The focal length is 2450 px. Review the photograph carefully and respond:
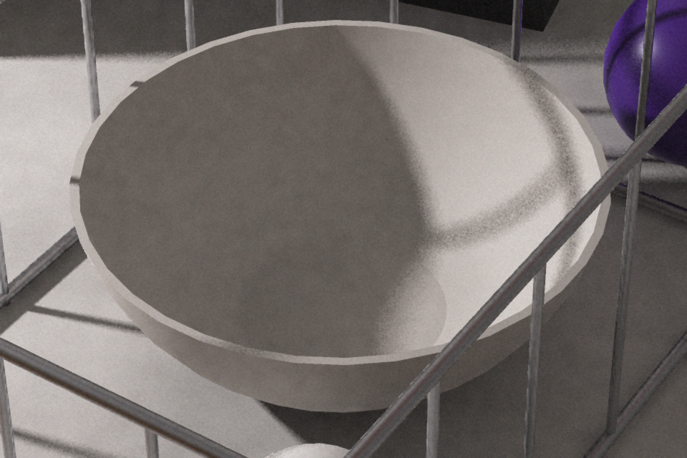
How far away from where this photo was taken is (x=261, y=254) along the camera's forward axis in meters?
0.83

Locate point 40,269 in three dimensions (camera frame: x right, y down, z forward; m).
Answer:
(-0.102, 0.014, 0.822)

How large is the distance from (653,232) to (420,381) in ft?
0.80

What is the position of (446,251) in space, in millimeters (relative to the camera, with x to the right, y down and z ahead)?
(35, 8, 825)

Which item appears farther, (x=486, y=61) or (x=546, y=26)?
(x=546, y=26)

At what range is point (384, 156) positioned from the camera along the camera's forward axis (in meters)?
0.84

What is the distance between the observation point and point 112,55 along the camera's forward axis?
3.019ft

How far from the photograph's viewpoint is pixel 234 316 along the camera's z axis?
31.63 inches

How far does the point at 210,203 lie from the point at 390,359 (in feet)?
0.46

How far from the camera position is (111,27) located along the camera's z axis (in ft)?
3.06

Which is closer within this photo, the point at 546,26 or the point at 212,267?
the point at 212,267

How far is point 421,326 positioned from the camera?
0.80 meters

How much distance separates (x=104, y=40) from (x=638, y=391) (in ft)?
0.88

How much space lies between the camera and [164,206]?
2.675 ft

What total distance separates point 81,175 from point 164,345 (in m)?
0.07

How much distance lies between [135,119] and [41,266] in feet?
0.20

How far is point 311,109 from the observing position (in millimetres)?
841

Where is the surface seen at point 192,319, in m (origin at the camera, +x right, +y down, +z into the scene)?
(-0.049, 0.029, 0.795)

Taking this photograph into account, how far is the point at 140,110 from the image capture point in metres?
0.81

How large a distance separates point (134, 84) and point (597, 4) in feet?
0.72

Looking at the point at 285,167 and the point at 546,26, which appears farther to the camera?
the point at 546,26
